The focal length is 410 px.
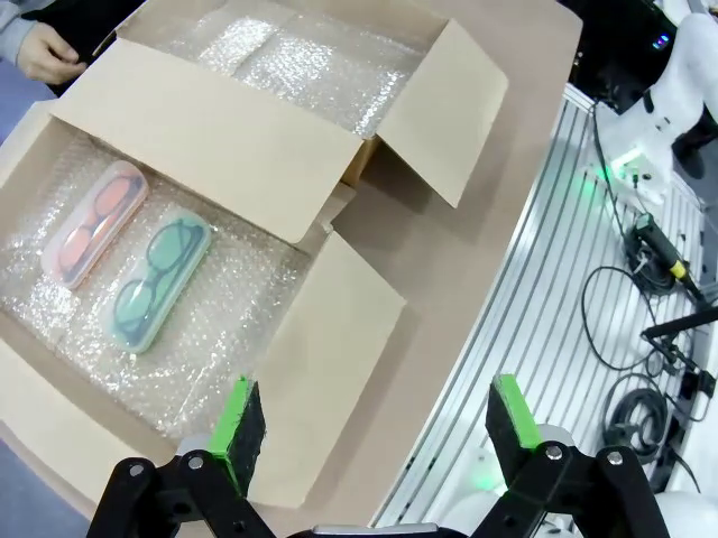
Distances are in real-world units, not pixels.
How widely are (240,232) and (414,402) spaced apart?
0.877 ft

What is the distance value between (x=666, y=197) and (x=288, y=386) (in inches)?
38.12

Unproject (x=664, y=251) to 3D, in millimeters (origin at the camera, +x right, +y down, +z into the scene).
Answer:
(616, -47, 654)

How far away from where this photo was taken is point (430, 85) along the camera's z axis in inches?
16.13

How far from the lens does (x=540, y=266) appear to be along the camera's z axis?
652mm

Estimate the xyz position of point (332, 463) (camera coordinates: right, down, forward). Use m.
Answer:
(-0.027, 0.195, 0.391)

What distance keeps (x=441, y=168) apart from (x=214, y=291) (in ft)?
0.916

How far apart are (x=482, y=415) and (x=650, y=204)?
0.608 meters

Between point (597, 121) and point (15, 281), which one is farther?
point (597, 121)

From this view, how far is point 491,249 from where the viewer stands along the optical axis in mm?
485

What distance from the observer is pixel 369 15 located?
0.514 m

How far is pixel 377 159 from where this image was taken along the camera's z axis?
49.4cm

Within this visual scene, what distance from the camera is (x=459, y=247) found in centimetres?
47.9

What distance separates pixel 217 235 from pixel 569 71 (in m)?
0.665

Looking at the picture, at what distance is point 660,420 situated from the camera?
587 millimetres

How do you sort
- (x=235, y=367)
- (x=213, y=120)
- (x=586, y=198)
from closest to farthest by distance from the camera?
1. (x=213, y=120)
2. (x=235, y=367)
3. (x=586, y=198)

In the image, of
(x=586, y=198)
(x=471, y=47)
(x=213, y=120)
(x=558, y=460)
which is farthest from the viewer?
(x=586, y=198)

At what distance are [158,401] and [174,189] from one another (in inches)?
9.52

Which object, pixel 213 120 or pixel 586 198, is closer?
pixel 213 120

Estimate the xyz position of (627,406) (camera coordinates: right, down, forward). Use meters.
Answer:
(0.485, 0.237, 0.594)

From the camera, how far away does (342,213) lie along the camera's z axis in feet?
1.534

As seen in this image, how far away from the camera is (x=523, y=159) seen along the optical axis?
1.744 feet
